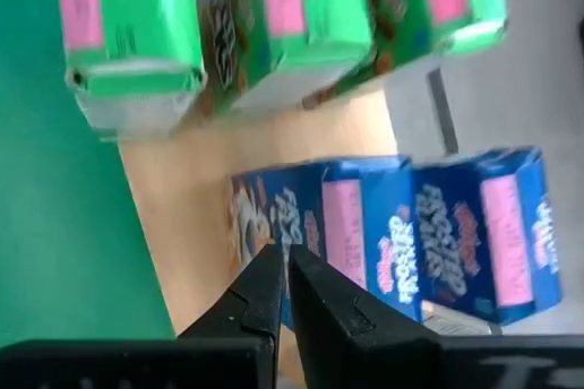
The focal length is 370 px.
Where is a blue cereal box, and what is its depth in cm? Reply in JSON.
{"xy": [487, 250], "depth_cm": 15.5}
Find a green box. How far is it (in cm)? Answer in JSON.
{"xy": [135, 61], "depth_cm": 10.1}
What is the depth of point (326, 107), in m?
0.262
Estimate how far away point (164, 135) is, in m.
0.221
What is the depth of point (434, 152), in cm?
156.2
